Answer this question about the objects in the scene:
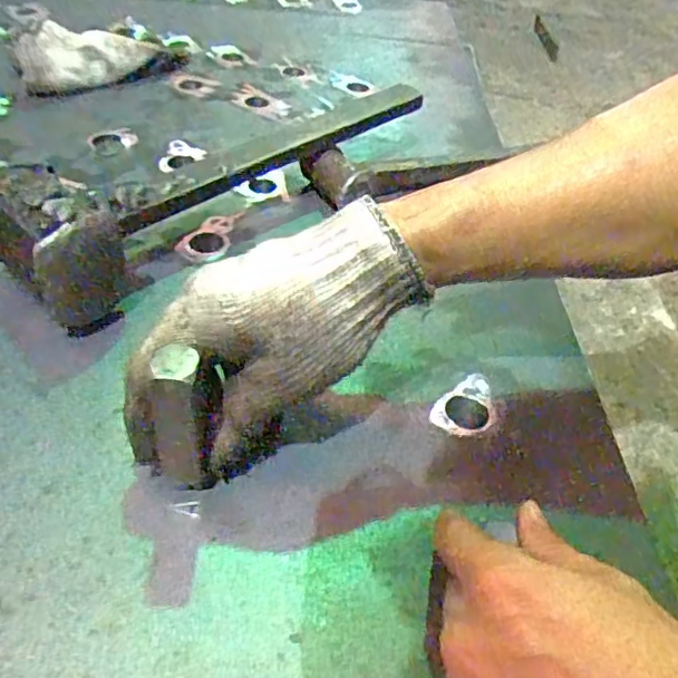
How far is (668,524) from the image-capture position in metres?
0.50

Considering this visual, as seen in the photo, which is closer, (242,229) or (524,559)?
(524,559)

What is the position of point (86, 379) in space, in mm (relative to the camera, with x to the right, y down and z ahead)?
(-141, 23, 352)

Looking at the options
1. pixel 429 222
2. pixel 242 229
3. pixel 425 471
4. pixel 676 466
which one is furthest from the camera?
pixel 676 466

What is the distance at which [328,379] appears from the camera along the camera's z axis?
0.932ft

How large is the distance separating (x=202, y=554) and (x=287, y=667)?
0.199 feet

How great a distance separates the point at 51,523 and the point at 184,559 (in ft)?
0.21

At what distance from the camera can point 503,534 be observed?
0.31 metres

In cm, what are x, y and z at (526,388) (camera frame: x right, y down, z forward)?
(11.1, 2.9, 38.0)

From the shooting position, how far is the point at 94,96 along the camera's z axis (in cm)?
59.1

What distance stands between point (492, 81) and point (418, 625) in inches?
39.56

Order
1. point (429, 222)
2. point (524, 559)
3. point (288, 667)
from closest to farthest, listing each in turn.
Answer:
point (524, 559) < point (288, 667) < point (429, 222)

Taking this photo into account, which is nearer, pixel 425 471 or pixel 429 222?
pixel 429 222

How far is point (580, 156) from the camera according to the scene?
29.8 cm

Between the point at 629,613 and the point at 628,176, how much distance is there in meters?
0.18

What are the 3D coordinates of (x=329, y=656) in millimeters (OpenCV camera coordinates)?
(-4, 129, 261)

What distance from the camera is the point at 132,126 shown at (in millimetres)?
561

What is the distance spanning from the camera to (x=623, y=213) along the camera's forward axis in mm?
293

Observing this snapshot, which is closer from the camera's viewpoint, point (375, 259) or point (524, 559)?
point (524, 559)

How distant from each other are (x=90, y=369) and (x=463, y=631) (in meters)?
0.24

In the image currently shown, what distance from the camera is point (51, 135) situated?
1.744 feet

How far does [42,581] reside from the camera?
272 mm

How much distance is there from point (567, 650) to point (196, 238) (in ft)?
1.16
